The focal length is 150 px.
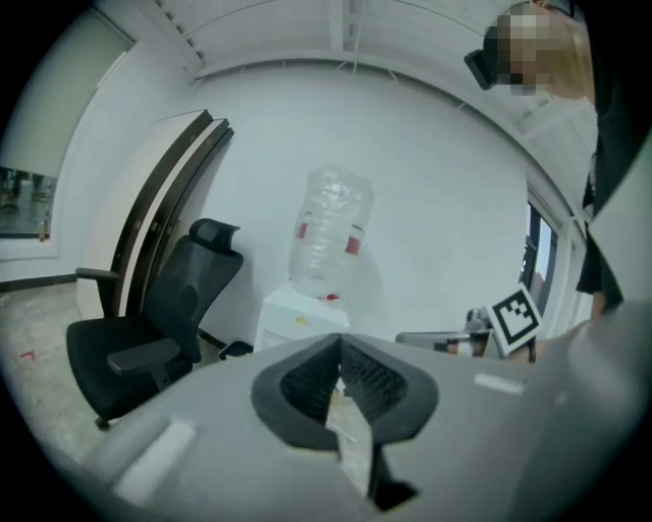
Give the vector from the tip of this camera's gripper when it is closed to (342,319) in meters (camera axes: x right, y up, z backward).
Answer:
(0.033, -0.148, -0.387)

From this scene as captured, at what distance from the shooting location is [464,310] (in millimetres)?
875

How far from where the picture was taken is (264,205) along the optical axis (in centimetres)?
91.4

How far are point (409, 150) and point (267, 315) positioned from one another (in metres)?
1.258

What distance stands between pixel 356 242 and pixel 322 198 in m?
0.189

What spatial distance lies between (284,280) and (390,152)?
109.2 cm

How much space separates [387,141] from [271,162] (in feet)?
2.649

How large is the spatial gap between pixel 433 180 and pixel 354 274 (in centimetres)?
83.5

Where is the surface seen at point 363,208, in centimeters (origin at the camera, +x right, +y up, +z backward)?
(11.1, 17.7, -50.7)

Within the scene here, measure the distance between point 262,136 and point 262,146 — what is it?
0.102 metres

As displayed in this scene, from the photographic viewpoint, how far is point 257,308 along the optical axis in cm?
93.5

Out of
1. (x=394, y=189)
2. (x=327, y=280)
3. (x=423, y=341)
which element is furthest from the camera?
(x=394, y=189)

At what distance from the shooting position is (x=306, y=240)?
51.5cm

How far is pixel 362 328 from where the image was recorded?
2.961 ft

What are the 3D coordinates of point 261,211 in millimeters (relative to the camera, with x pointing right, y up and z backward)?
(-447, 312, -915)

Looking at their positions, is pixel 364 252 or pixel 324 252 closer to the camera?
pixel 324 252

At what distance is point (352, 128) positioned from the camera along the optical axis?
0.872 metres

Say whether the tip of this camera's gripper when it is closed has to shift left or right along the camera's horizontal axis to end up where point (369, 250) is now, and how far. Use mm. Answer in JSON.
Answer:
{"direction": "right", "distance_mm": 220}

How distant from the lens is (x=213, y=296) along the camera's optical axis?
0.584m

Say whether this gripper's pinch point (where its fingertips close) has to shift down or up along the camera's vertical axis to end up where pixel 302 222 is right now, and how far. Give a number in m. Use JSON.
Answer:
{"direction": "up", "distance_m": 0.185}

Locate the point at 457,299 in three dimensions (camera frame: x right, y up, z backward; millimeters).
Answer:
(886, -274, -875)

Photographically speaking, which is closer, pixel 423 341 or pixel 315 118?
pixel 423 341

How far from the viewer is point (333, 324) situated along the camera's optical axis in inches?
18.13

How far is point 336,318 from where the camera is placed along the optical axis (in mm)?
486

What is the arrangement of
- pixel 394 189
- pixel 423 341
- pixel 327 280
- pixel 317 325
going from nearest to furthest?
pixel 423 341 → pixel 317 325 → pixel 327 280 → pixel 394 189

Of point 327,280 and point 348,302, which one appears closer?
point 327,280

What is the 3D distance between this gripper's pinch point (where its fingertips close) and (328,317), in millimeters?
388
